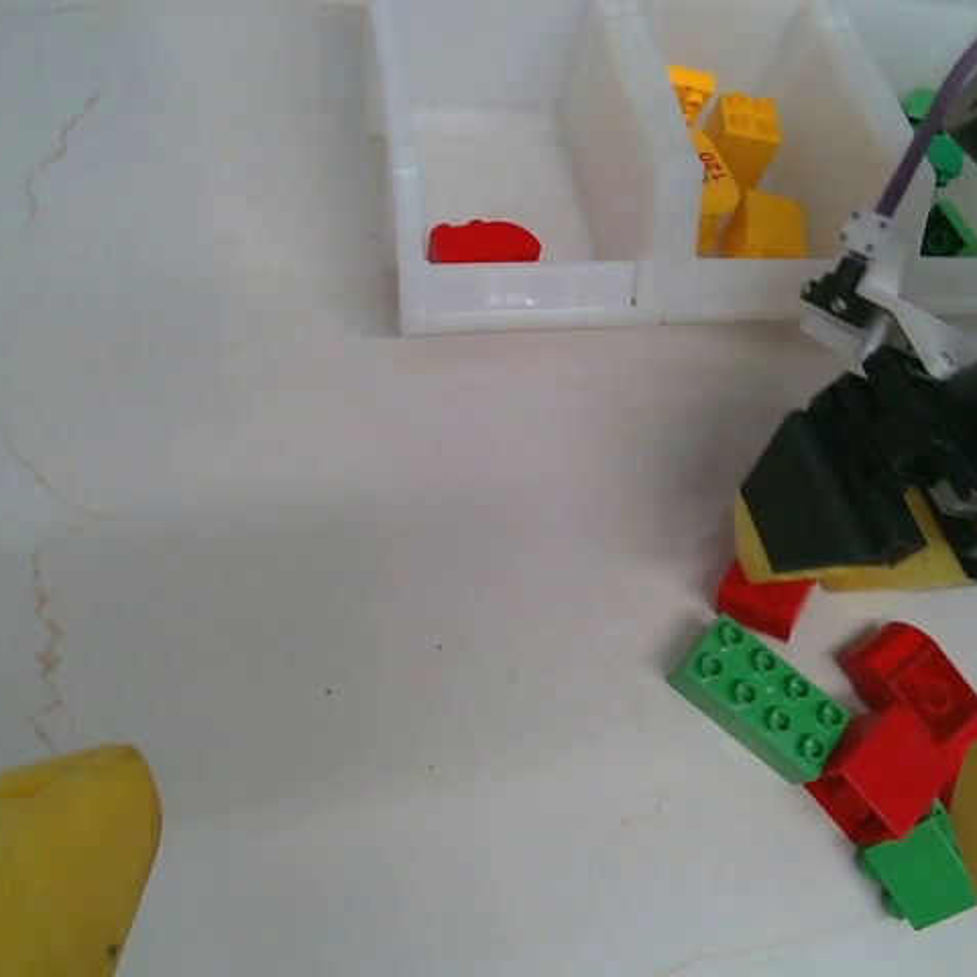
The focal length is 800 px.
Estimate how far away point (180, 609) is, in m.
0.295
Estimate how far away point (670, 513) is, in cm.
35.4
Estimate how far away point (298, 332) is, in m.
0.357
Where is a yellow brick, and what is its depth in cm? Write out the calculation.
Location: (745, 123)
Edges: (728, 162), (763, 97)
Apparent size = √((763 − 728)² + (162 − 97)²) = 74 px
True size ≈ 4.0 cm
Distance from the camera = focal length × true size ÷ apparent size = 800 × 4.0 ÷ 74 = 43.2 cm
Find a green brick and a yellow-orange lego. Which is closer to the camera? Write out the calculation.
Green brick: pixel (731, 676), depth ≈ 30.6 cm
Yellow-orange lego: pixel (768, 228), depth ≈ 39.7 cm
Compare the depths: 30.6 < 39.7
Answer: green brick
